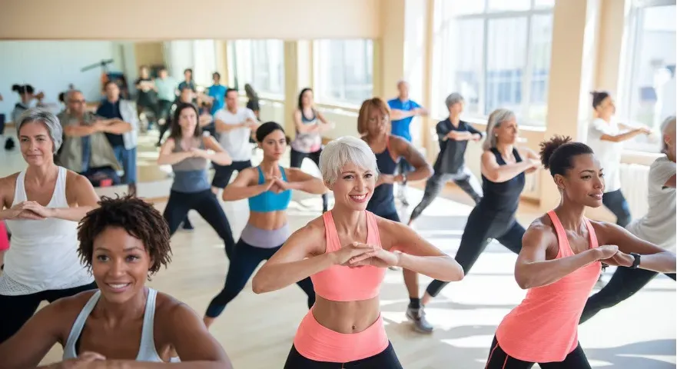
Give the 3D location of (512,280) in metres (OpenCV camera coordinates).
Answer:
(1.24, 0.68, 4.39)

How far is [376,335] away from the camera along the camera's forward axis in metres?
2.05

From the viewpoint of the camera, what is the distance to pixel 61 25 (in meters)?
5.70

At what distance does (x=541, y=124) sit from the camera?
22.5 ft

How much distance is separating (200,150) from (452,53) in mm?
4679

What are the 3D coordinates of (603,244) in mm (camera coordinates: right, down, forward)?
(929, 211, 2156)

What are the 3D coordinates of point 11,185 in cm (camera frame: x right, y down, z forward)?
(-136, 0, 256)

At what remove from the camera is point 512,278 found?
440 centimetres

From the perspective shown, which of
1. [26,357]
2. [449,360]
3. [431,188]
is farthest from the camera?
[431,188]

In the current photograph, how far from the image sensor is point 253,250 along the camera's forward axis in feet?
10.6

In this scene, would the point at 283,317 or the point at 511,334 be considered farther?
the point at 283,317

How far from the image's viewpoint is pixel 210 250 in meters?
5.14

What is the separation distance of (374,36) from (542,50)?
218cm

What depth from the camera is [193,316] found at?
1.60m

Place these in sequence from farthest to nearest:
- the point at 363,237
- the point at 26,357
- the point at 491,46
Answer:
1. the point at 491,46
2. the point at 363,237
3. the point at 26,357

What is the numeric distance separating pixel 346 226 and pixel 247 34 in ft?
17.2

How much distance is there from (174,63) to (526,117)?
3.96 m

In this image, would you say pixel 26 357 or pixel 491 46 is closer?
pixel 26 357

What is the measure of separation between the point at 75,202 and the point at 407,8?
5.90 metres

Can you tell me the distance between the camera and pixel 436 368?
3.14m

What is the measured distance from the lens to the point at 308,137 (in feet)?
20.2

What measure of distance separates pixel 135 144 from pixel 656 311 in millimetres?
4906

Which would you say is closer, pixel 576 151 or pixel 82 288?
pixel 576 151
